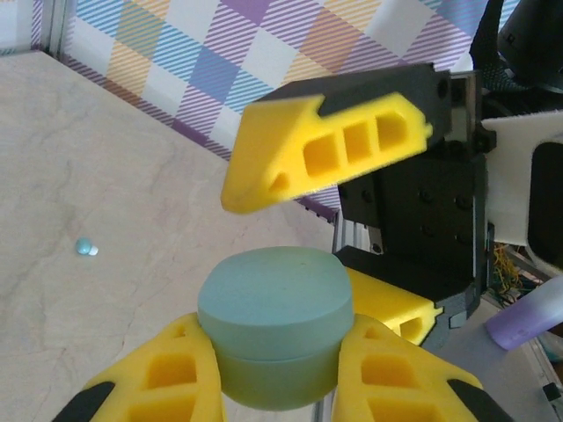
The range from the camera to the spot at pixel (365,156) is 0.101 m.
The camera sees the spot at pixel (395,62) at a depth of 0.654 m.
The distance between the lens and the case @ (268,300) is 0.077 m.
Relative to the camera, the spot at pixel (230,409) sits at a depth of 0.373 m.
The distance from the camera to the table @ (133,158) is 0.594 m.
